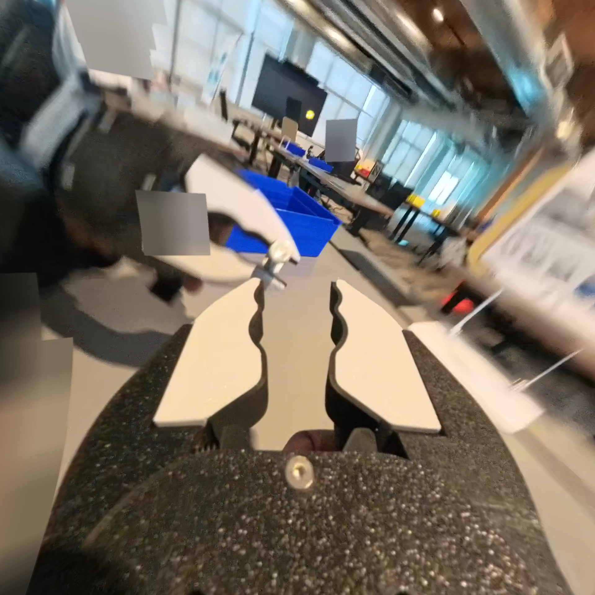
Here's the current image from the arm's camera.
The depth of point (433, 54) is 4.7 meters.
The depth of point (559, 140) is 4.5 meters.
The depth of point (530, 312) is 1.3 meters.
The depth of point (460, 217) is 3.7 meters.
Taking depth into account, point (559, 140) and point (433, 54) are 2.8 meters apart.
Between point (222, 176) and point (165, 571), the one that comes first in depth is point (165, 571).
